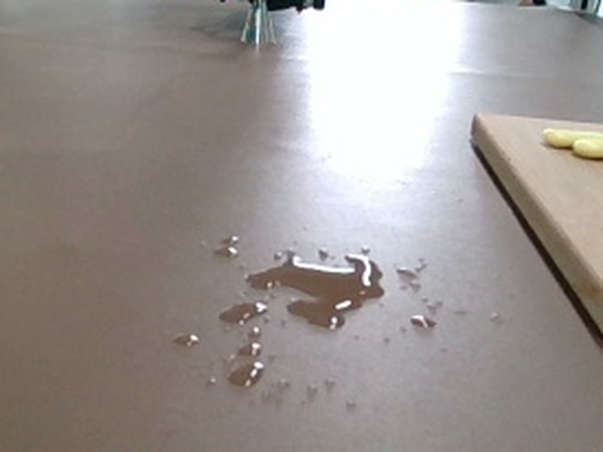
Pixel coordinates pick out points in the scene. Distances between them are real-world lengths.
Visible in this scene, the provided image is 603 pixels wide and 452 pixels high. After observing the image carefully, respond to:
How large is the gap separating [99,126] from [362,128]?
0.20m

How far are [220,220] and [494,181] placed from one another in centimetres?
19.2

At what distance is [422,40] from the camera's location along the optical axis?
1126 millimetres

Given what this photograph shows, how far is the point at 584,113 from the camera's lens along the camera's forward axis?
0.76 metres

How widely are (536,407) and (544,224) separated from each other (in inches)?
6.32

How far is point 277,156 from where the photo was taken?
558mm

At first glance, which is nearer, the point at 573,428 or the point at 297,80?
the point at 573,428

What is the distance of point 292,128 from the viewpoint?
63.2 centimetres

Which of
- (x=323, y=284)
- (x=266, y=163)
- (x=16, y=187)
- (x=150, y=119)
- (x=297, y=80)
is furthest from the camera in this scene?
(x=297, y=80)

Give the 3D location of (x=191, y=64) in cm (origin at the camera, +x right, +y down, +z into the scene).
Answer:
(-11.0, -16.0, 84.7)

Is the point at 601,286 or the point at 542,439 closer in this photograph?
the point at 542,439

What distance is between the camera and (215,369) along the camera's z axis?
292 millimetres

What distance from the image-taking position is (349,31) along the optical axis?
115.3 cm

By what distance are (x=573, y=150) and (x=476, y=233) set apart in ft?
0.44

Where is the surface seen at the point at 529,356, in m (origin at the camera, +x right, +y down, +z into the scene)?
(0.084, 0.049, 0.324)

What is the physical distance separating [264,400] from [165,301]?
3.18 inches

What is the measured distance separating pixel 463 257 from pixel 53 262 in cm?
19.2

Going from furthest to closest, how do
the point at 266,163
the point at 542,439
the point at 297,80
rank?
the point at 297,80
the point at 266,163
the point at 542,439

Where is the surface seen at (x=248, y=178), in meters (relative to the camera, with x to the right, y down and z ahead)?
(-0.032, -0.028, 0.506)

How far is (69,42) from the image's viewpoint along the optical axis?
0.93 meters

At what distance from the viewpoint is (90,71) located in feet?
2.55

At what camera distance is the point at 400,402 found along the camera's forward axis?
0.932ft
